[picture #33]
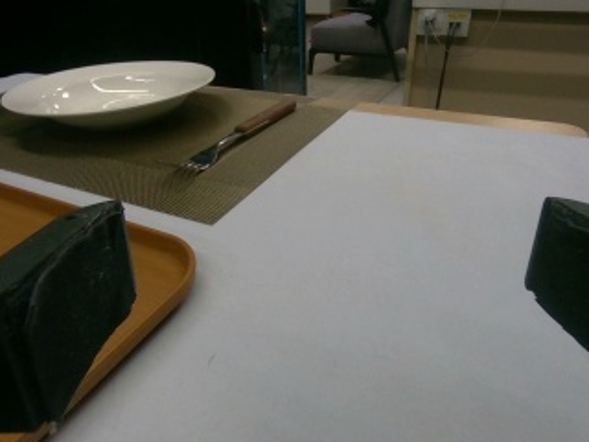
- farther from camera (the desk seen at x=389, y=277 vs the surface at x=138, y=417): the desk seen at x=389, y=277
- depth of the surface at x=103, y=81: 0.493 meters
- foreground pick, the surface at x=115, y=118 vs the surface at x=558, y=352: the surface at x=558, y=352
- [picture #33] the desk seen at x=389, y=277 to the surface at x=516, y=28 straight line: 1.403 meters
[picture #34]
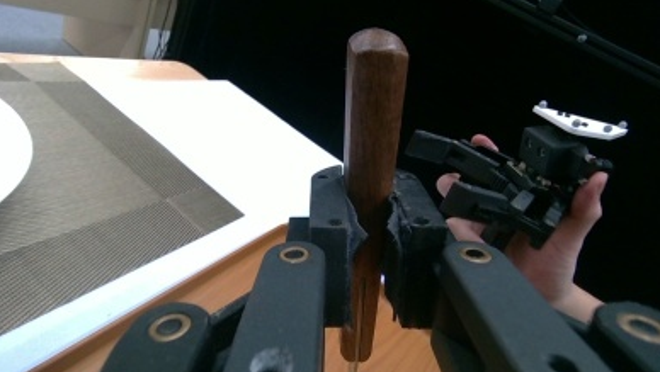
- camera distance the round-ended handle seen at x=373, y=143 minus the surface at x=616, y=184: -0.887 meters
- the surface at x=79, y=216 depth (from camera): 0.264 meters
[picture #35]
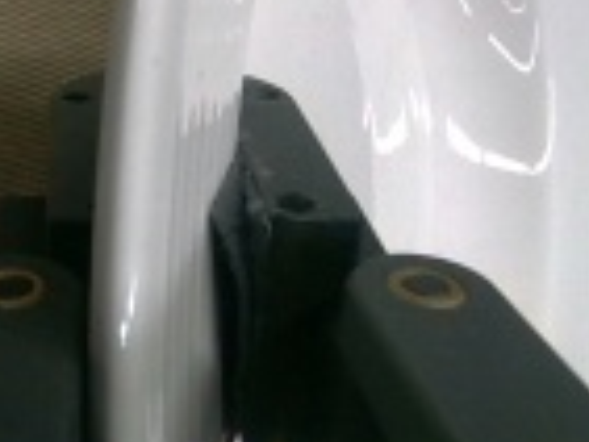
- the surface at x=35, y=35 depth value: 0.214 meters
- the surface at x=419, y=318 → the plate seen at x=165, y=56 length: 0.029 meters
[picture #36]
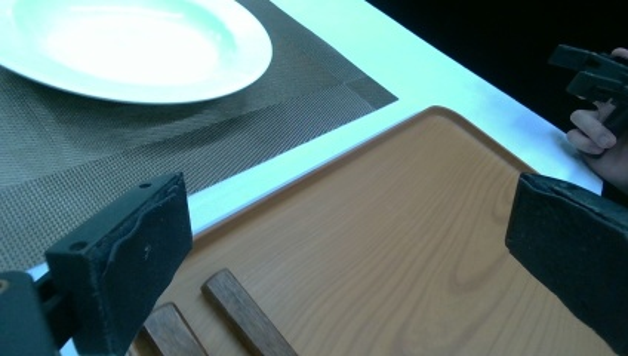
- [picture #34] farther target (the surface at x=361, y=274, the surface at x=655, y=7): the surface at x=655, y=7
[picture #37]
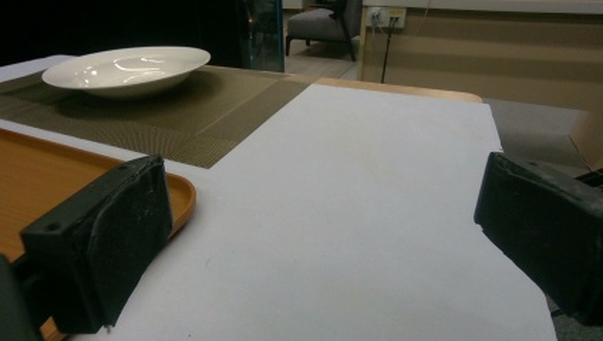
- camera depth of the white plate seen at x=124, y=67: 0.486 meters
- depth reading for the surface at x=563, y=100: 1.308 meters
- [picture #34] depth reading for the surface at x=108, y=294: 0.227 meters
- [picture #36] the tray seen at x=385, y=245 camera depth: 0.223 meters
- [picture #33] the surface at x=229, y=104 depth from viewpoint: 0.478 meters
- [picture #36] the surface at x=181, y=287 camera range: 0.161 meters
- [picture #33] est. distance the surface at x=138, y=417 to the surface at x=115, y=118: 0.288 meters
